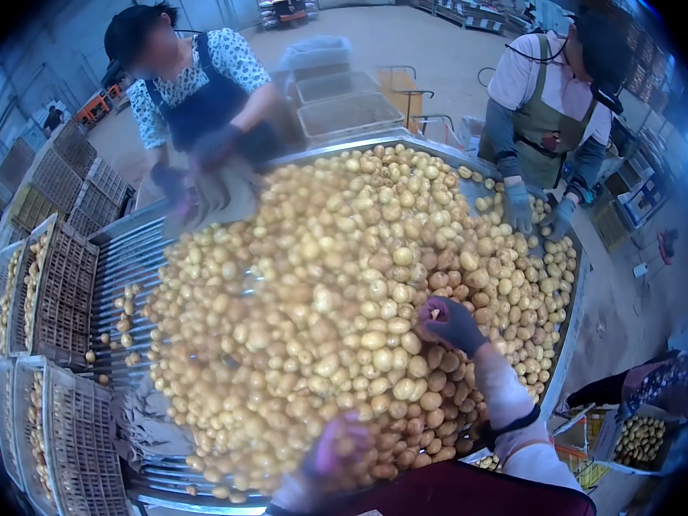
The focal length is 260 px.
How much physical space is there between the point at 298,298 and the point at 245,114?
49.0 centimetres

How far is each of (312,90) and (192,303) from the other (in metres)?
1.47

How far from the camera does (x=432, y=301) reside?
0.47 metres

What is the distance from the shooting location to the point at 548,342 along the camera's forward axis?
50.2 cm

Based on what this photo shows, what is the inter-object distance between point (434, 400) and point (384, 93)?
57.63 inches

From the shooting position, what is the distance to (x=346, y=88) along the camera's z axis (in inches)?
55.83

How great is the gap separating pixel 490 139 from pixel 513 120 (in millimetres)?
106

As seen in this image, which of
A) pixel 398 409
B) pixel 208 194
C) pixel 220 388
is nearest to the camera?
pixel 398 409

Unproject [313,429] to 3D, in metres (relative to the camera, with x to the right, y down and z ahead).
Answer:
(-0.055, 0.319, 0.413)

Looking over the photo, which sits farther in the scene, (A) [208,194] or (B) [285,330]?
(A) [208,194]

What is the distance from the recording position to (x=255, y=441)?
1.444 feet

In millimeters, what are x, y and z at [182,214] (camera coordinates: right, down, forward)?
(-469, -130, 661)

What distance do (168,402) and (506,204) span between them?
1.11 meters

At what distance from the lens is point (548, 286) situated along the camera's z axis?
57.2 cm

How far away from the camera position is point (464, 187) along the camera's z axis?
77.7 cm

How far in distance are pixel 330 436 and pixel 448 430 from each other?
10.30 inches

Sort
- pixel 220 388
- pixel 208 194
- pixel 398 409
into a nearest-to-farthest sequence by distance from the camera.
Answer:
1. pixel 398 409
2. pixel 220 388
3. pixel 208 194

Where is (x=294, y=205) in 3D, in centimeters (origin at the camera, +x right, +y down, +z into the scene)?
(-13.7, -14.8, 71.9)

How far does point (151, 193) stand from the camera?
62.18 inches

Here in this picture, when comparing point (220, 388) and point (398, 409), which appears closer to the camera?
point (398, 409)

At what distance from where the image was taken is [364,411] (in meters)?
0.46

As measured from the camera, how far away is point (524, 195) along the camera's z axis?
2.072 feet
